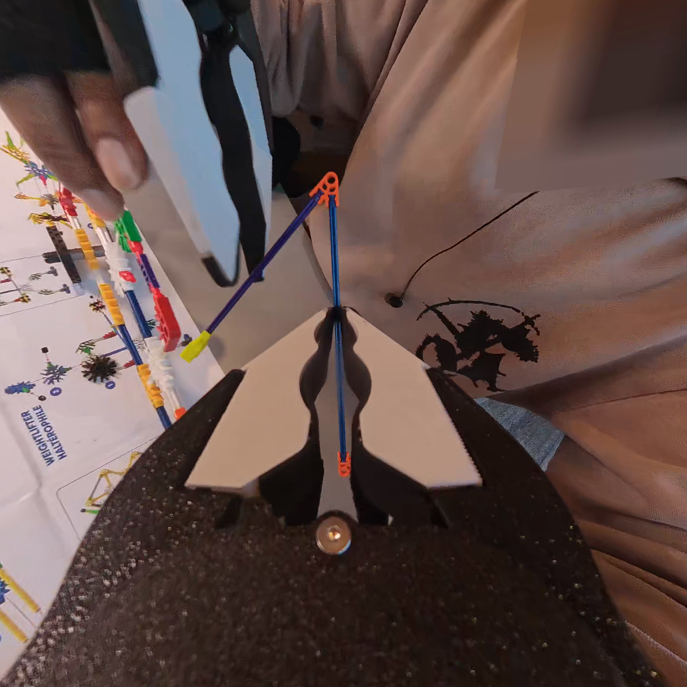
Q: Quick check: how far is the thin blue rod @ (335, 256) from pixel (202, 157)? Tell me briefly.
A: Roughly 0.069 metres in a straight line.
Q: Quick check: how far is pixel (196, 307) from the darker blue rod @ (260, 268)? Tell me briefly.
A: Roughly 0.190 metres in a straight line.
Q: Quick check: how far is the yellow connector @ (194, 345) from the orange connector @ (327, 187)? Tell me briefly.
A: Roughly 0.126 metres in a straight line.
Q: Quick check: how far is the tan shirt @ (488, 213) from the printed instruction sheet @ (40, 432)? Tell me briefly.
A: Roughly 0.397 metres in a straight line.
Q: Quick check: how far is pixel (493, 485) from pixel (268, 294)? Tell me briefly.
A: Roughly 0.321 metres in a straight line.
